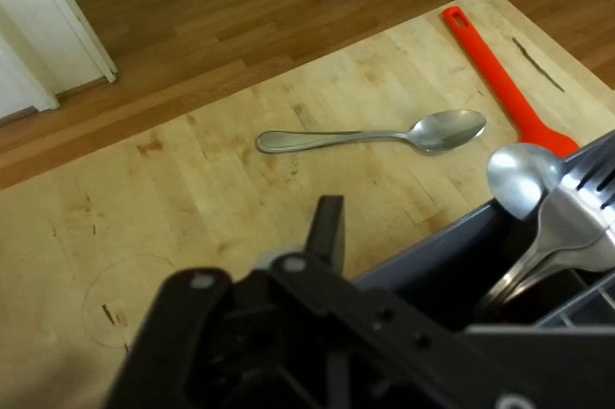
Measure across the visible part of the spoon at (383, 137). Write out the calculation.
Actual size ≈ 18.8 cm
Endpoints: (263, 151), (485, 126)
Apparent size = √((485 − 263)² + (151 − 126)²) = 223 px
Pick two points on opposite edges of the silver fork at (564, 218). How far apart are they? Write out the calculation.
Actual size ≈ 2.6 cm
Endpoints: (545, 200), (591, 243)
Apparent size = √((591 − 545)² + (243 − 200)²) = 63 px
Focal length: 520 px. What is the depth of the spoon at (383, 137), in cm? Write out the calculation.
Distance from the camera = focal length × actual size / apparent size = 520 × 18.8 / 223 = 43.8 cm
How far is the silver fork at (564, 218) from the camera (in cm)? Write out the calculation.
Distance from the camera = focal length × actual size / apparent size = 520 × 2.6 / 63 = 21.5 cm
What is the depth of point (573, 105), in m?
0.466
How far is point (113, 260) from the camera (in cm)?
38.8
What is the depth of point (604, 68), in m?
1.752
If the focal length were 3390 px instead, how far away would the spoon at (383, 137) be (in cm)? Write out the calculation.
Distance from the camera = focal length × actual size / apparent size = 3390 × 18.8 / 223 = 285.8 cm
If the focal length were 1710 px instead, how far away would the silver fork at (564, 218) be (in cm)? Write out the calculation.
Distance from the camera = focal length × actual size / apparent size = 1710 × 2.6 / 63 = 70.6 cm
